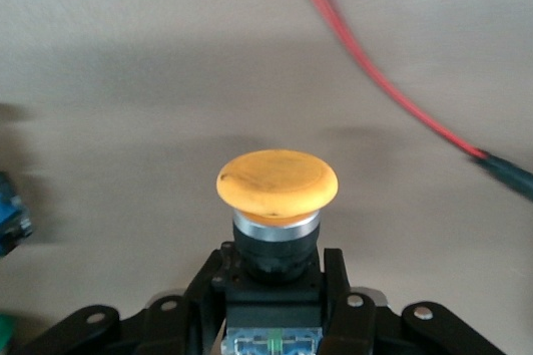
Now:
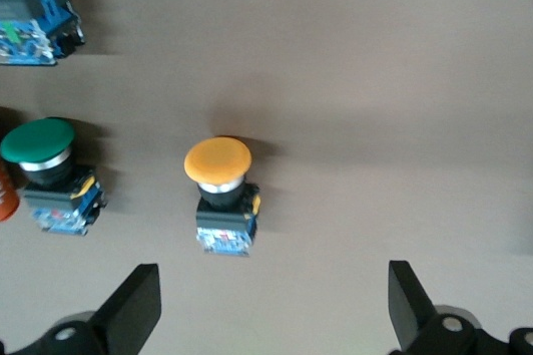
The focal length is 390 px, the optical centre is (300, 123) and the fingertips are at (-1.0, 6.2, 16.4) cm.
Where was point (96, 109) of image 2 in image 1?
[40, 300]
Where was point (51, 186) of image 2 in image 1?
out of view
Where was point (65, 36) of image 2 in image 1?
[6, 234]
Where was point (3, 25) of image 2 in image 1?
out of view
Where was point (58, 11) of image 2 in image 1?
[2, 209]
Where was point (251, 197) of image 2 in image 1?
out of view
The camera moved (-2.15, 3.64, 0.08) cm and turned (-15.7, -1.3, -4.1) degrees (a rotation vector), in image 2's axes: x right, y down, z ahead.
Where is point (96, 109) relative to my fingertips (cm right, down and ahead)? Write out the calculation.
Match in image 1: (40, 300)
Lens distortion: small
With the camera's turn undone = (40, 300) rotated by (15.7, 1.3, 4.1) degrees = (64, 165)
Parallax in y = 165 - 109 = 56 px
Pixels from centre = 165 - 123 = 42 px
Depth = (focal length × move down - pixels from centre × move ahead) / parallax = (390 × 3.64 - 42 × 0.08) / 56 = (1419.6 - 3.36) / 56 = 1416.24 / 56 = 25.3 cm
Right of the camera = (x - centre x) × depth / focal length = (96 - 300) × 25.3 / 390 = -13.2 cm
Down from the camera = (y - centre y) × depth / focal length = (109 - 123) × 25.3 / 390 = -0.9 cm
From the fingertips = (right, down, depth) - fingertips = (-13.2, -0.9, 25.3) - (-1.0, 6.2, 16.4) = (-12.2, -7.1, 8.9) cm
Between the fingers? no
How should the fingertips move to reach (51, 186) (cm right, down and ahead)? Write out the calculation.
Match in image 1: out of view, so can't triangulate
Depth ≈ 24.7 cm
Right of the camera ≈ -16.0 cm
Down from the camera ≈ 4.0 cm
From the fingertips = (right, down, depth) - fingertips = (-16.0, 4.0, 24.7) - (-1.0, 6.2, 16.4) = (-15.0, -2.2, 8.3) cm
Between the fingers? no
